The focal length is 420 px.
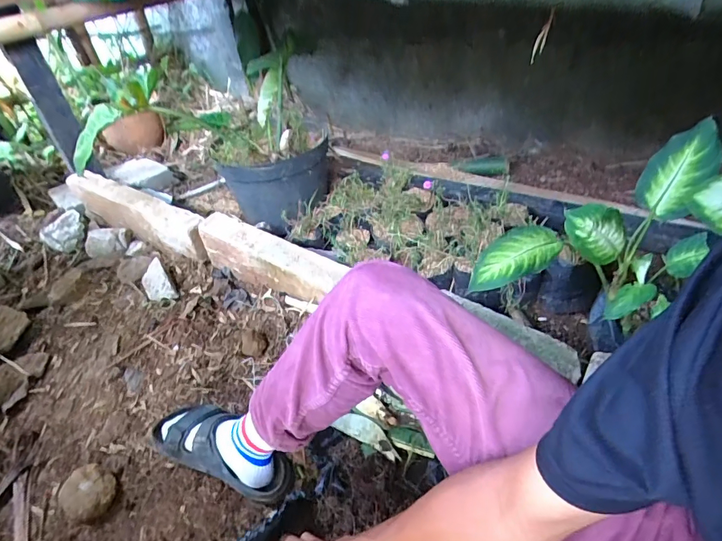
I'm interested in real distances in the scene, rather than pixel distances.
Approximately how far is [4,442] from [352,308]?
868mm

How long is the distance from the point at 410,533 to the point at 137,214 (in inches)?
45.51

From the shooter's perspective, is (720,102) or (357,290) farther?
(720,102)

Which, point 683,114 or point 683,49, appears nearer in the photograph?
point 683,49

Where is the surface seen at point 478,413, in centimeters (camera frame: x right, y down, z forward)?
(11.0, 13.4, 39.1)

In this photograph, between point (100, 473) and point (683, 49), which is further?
point (683, 49)

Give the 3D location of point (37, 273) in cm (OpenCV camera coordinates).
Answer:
(-96.7, 1.0, 124.9)

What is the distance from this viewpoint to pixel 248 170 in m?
1.165

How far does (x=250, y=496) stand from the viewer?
70.4cm

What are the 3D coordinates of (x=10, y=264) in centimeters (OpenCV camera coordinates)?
(-107.9, -1.8, 128.8)

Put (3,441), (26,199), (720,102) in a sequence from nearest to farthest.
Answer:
(3,441) → (720,102) → (26,199)

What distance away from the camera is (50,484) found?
780 millimetres

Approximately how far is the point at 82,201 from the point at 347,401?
134.5 cm

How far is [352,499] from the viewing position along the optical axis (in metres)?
0.662

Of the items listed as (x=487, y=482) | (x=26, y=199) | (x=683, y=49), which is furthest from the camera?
(x=26, y=199)

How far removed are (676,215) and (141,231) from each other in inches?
52.25

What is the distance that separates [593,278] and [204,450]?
33.99 inches

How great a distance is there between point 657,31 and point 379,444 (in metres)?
1.095

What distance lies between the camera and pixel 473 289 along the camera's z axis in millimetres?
628

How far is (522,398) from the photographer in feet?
1.242

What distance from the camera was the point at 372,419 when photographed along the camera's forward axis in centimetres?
75.3

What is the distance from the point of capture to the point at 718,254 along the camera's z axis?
0.222m

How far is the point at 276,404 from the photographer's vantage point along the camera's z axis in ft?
1.878
